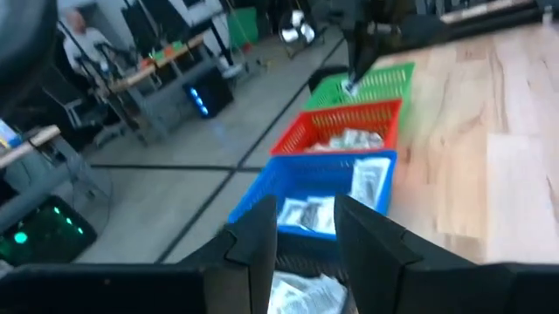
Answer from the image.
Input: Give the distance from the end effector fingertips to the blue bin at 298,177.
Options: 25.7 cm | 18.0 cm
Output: 25.7 cm
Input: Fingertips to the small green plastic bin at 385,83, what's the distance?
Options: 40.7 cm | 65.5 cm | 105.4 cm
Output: 40.7 cm
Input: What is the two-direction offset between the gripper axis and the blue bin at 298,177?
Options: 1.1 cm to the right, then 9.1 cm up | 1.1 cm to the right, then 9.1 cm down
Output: 1.1 cm to the right, then 9.1 cm down
